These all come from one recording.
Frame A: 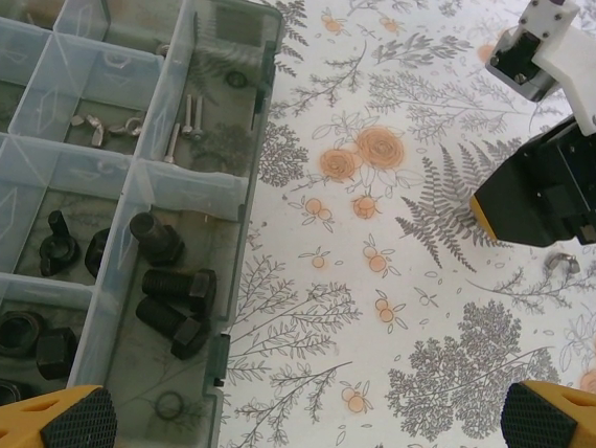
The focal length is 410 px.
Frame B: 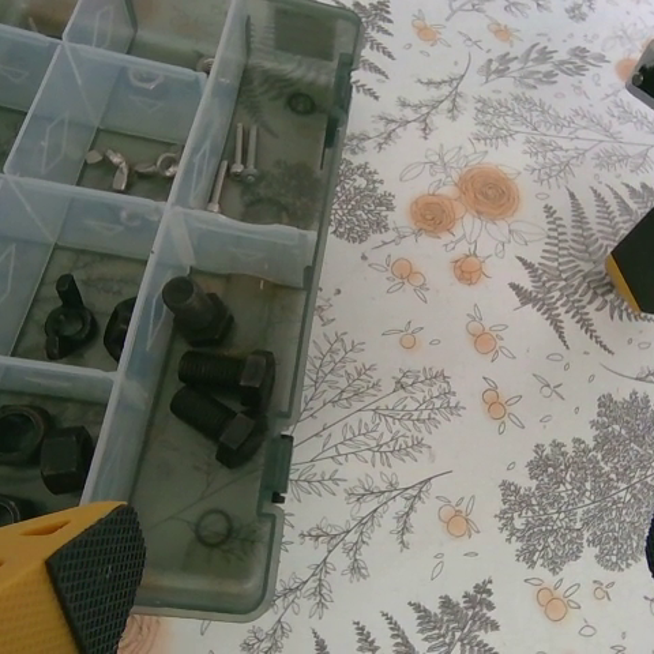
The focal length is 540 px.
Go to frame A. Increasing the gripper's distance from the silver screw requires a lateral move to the right.
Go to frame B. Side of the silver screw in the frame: left.
